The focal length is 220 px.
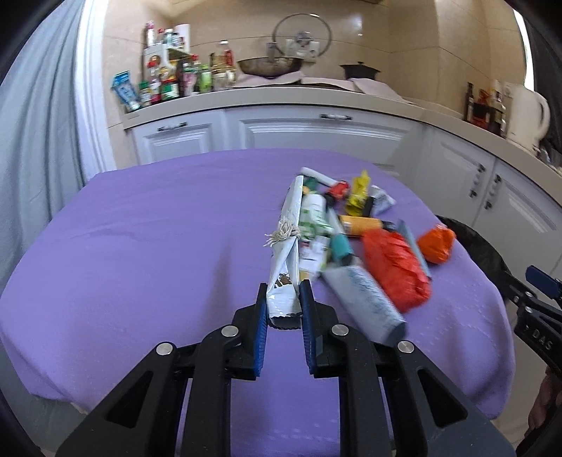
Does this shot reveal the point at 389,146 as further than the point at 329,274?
Yes

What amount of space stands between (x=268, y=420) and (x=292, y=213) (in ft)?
0.459

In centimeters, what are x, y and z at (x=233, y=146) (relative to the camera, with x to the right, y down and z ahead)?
(-18.1, -32.7, 72.0)

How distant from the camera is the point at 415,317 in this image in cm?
15.0

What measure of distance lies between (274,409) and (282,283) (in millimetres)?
83

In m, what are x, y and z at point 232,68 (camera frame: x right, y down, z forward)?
(-0.225, -0.737, 0.714)

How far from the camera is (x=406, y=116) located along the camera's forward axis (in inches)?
25.40

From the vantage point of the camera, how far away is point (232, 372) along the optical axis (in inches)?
2.47

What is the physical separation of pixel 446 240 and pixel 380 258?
0.329 feet

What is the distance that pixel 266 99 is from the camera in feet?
2.004

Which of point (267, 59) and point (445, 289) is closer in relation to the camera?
point (445, 289)

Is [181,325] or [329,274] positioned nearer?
[181,325]

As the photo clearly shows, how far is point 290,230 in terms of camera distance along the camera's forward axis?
135 mm

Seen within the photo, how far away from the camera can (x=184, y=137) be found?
0.665 meters

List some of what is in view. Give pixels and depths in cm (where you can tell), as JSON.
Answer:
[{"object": "purple table", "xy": [158, 246], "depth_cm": 22.2}, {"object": "grey curtain", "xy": [32, 141]}, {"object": "red bag", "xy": [393, 267], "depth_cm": 15.4}, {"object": "orange bag", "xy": [436, 244], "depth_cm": 18.3}, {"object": "white carton", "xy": [365, 302], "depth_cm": 13.6}, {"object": "long white wrapper", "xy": [286, 246], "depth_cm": 12.8}]

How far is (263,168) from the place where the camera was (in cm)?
40.7

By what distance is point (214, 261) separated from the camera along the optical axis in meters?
0.207

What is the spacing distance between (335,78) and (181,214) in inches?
48.59
